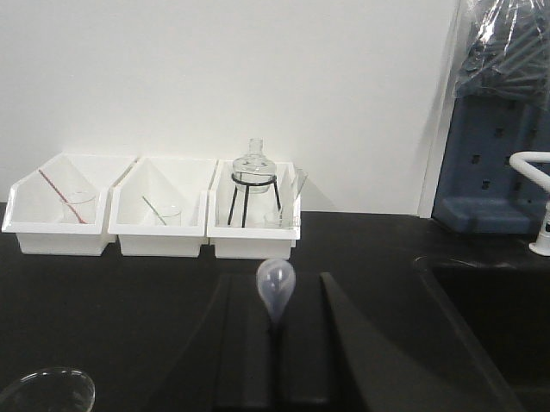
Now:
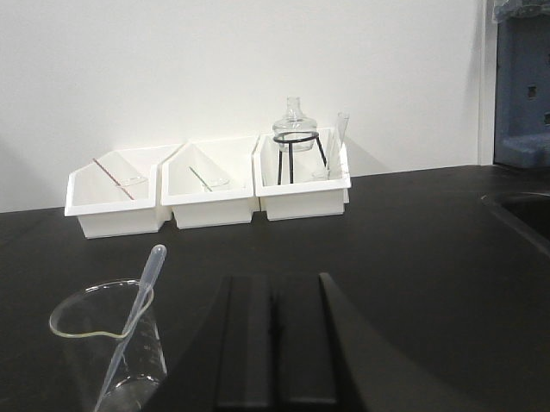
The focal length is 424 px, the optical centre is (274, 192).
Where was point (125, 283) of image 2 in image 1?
[66, 372]
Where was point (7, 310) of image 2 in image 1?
out of view
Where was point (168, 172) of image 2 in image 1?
[119, 198]
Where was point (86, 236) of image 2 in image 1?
[23, 252]
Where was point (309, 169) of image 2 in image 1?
[263, 210]
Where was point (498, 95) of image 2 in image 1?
[446, 157]
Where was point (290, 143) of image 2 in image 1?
[247, 185]
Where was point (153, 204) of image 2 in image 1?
[98, 232]
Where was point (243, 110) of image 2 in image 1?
[204, 134]
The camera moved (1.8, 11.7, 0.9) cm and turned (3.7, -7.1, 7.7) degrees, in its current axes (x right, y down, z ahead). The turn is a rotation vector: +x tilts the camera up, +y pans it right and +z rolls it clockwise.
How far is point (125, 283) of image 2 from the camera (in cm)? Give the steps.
Match in image 1: (66, 372)
Lens distortion: small
With the camera's turn undone = (66, 372) rotated by (-3.7, 7.1, -7.7) degrees = (149, 418)
Parallax in y = 418 − 283 = 135 px
Pixels from centre = 418 − 192 = 226 px
Depth = (focal length × move down − pixels from centre × move ahead) ÷ parallax = (424 × 11.7 − 226 × 0.9) ÷ 135 = (4960.8 − 203.4) ÷ 135 = 4757.4 ÷ 135 = 35.2 cm
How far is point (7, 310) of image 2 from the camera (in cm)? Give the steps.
Match in image 1: out of view, so can't triangulate
Depth by eye ≈ 51.9 cm
